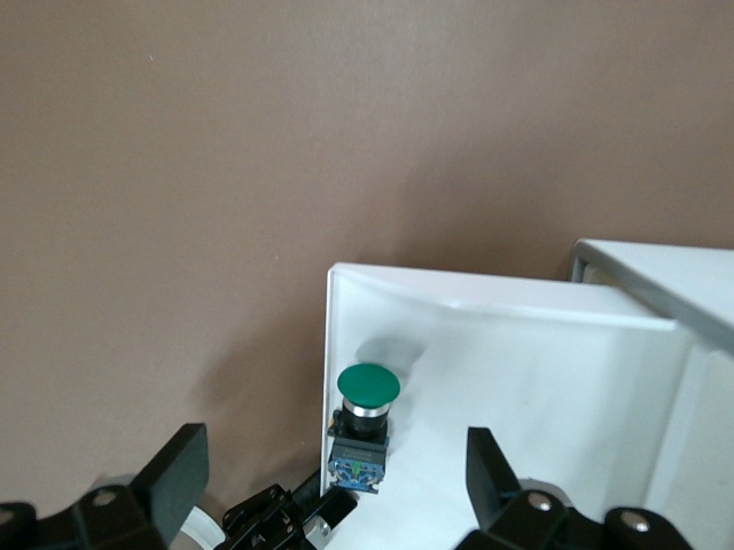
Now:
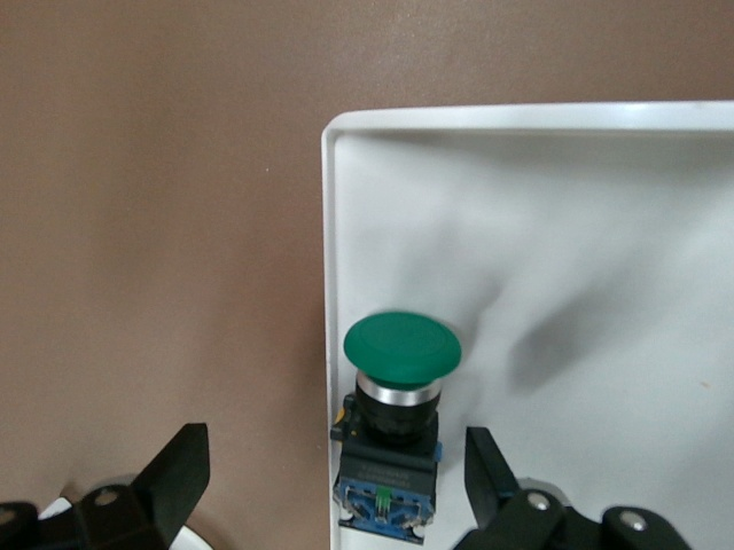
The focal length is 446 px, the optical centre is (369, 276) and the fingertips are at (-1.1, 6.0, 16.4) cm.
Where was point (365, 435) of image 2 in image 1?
[347, 433]
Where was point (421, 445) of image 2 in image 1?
[378, 438]
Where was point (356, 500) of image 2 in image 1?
[340, 470]
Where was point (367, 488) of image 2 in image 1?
[347, 463]
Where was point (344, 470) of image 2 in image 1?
[334, 453]
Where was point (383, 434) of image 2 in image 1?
[357, 432]
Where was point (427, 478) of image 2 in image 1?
[381, 456]
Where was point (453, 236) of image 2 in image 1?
[400, 328]
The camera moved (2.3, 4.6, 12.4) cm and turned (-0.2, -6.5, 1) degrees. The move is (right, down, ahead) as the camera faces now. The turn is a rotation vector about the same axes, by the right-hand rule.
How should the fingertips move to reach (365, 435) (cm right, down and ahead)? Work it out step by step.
Same point in image 1: (347, 433)
Lens distortion: small
With the camera's turn undone = (347, 433) rotated by (0.2, 6.5, -1) degrees = (400, 431)
Shift in x = 400 - 365 = 35 px
Pixels from centre = 400 - 369 = 31 px
Depth = (focal length × move right - pixels from centre × move ahead) / shift = (446 × 2.3 - 31 × 12.4) / 35 = (1025.8 - 384.4) / 35 = 641.4 / 35 = 18.3 cm
Right of the camera = (x - centre x) × depth / focal length = (365 - 369) × 18.3 / 446 = -0.2 cm
Down from the camera = (y - centre y) × depth / focal length = (435 - 276) × 18.3 / 446 = 6.5 cm
Offset = (right, down, depth) - fingertips = (-0.2, 6.5, 18.3) - (-1.1, 6.0, 16.4) = (0.9, 0.5, 1.9) cm
Between the fingers? no
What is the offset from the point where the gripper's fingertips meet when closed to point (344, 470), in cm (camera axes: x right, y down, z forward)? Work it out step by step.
Same point in image 1: (334, 453)
Lens distortion: small
With the camera's turn undone = (334, 453) rotated by (0.2, 6.5, -1) degrees = (388, 451)
Shift in x = 388 - 344 = 44 px
Pixels from centre = 388 - 369 = 19 px
Depth = (focal length × move right - pixels from centre × move ahead) / shift = (446 × 2.3 - 19 × 12.4) / 44 = (1025.8 - 235.6) / 44 = 790.2 / 44 = 18.0 cm
Right of the camera = (x - centre x) × depth / focal length = (344 - 369) × 18.0 / 446 = -1.0 cm
Down from the camera = (y - centre y) × depth / focal length = (470 - 276) × 18.0 / 446 = 7.8 cm
Offset = (right, down, depth) - fingertips = (-1.0, 7.8, 18.0) - (-1.1, 6.0, 16.4) = (0.1, 1.8, 1.6) cm
Between the fingers? no
